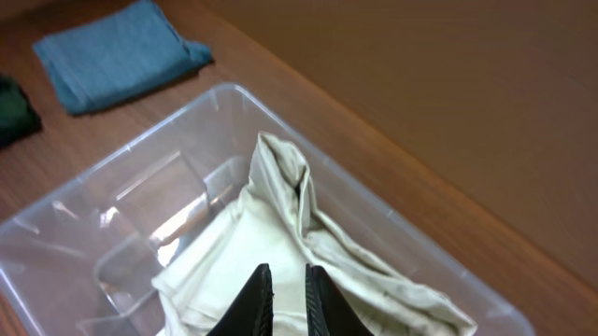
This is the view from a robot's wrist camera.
How far does the camera sit from the point at <349, 164>? About 0.47 metres from the camera.
Camera distance of the point at <90, 208>? Its depth is about 0.30 metres.
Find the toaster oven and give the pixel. I can't see the toaster oven here.
